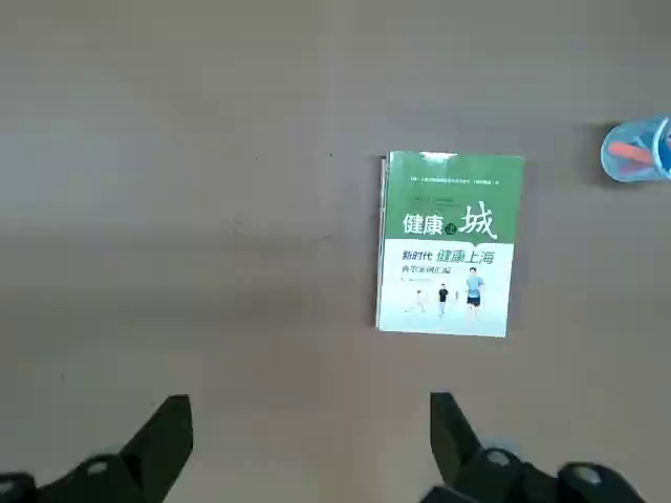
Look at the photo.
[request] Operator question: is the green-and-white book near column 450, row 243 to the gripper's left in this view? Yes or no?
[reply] no
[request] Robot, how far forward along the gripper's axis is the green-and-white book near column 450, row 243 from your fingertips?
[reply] The green-and-white book near column 450, row 243 is 386 millimetres ahead.
